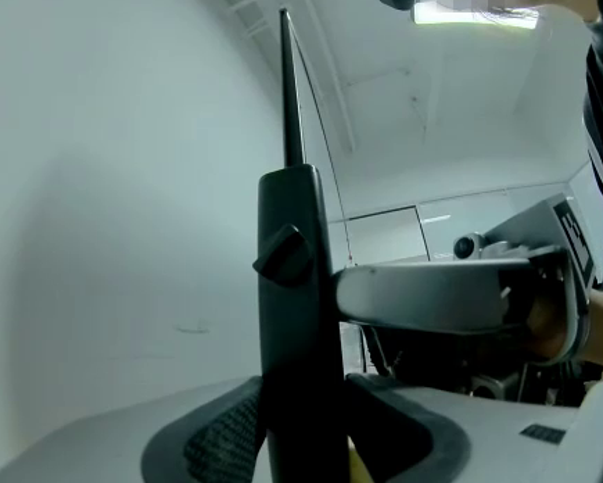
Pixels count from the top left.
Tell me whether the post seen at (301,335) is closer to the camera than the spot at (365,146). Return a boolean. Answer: True
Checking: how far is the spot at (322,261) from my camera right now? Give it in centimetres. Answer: 10.0 centimetres.
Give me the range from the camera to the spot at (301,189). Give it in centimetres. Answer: 11.2 centimetres.
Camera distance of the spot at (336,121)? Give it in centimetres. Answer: 233.5 centimetres.
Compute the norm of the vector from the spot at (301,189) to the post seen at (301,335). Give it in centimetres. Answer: 7.4 centimetres.
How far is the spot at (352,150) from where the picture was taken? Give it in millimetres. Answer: 2734 millimetres.
